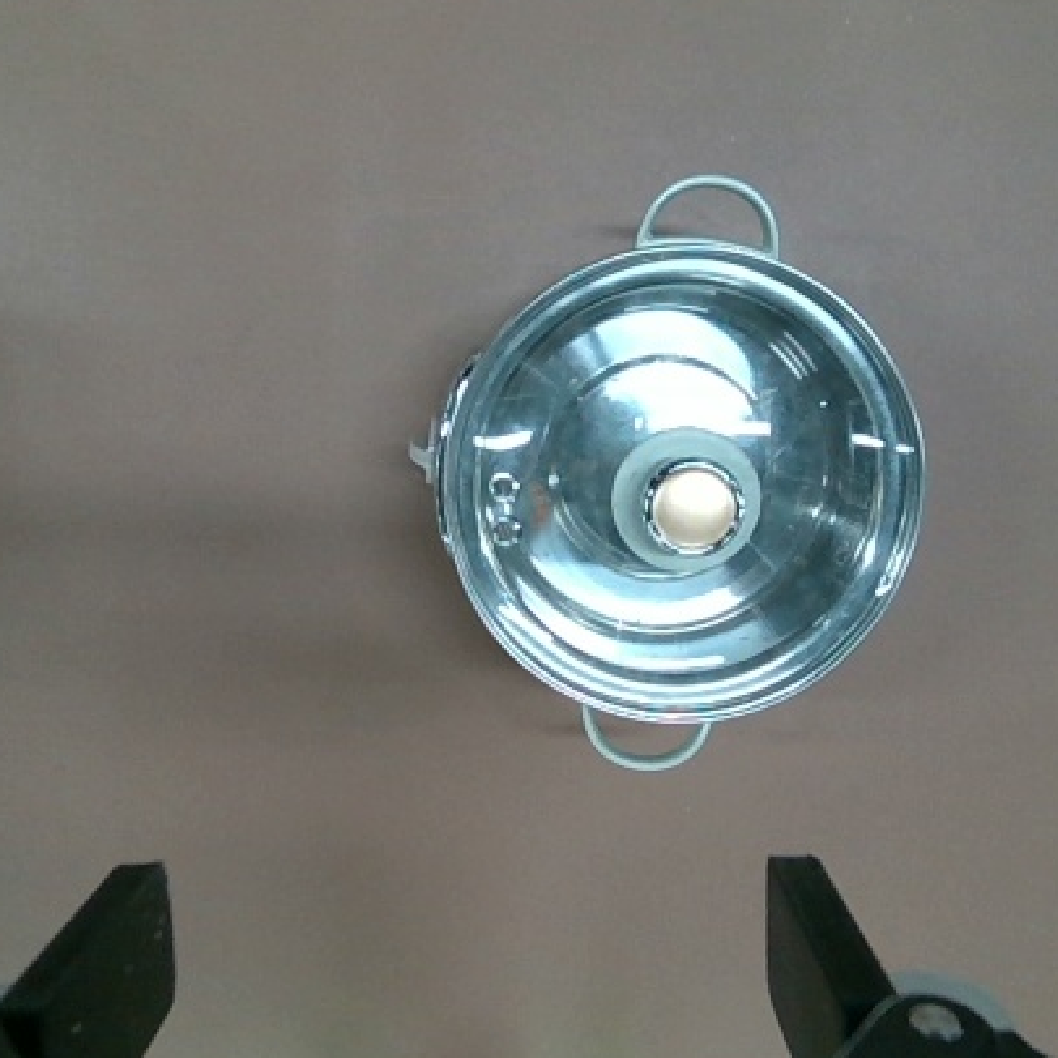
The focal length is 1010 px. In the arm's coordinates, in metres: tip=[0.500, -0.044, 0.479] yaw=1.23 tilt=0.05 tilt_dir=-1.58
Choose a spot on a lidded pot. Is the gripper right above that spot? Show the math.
Lidded pot: pixel (680, 513)
Where the gripper would land: (542, 518)
Error right in the picture ≈ 0.065 m
Error up in the picture ≈ 0.018 m
Picture right, in the arm's axes = (cos(yaw), sin(yaw)) = (cos(1.23), sin(1.23)) = (0.334, 0.942)
Picture up, in the arm's axes = (-sin(yaw), cos(yaw)) = (-0.942, 0.334)
Move = error right × picture right + error up × picture up = 0.065 × (0.334, 0.942) + 0.018 × (-0.942, 0.334) = (0.005, 0.067) m
Goal = tip + move = (0.500, -0.044) + (0.005, 0.067) = (0.505, 0.023) m
Length of the move = √(0.005² + 0.067²) = 0.067 m
Lined up (within 0.02 m)? 0.067 ≥ 0.02, so no
